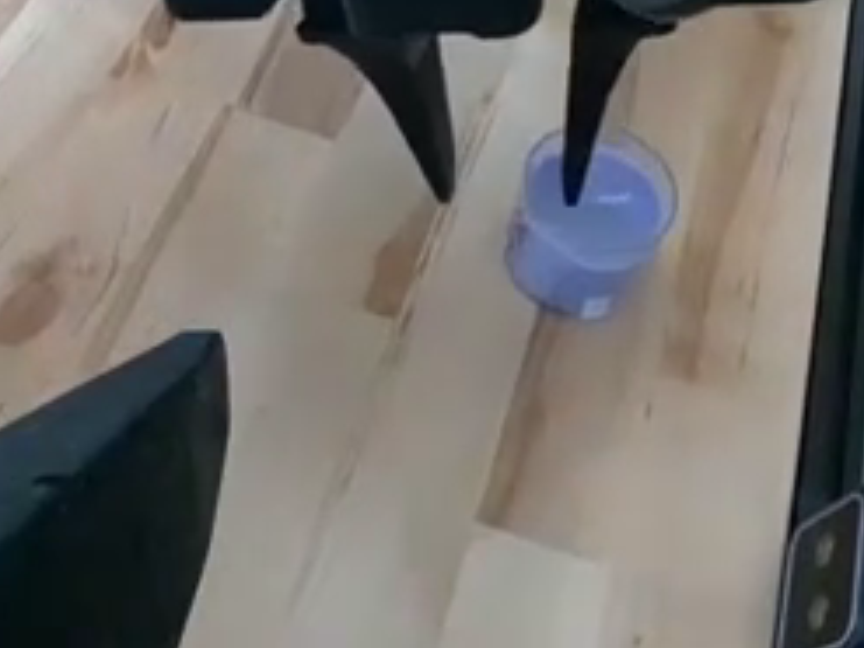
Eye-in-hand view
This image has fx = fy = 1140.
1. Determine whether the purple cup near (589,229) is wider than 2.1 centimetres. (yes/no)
yes
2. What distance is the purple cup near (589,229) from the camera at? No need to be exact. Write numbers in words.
thirty-seven centimetres
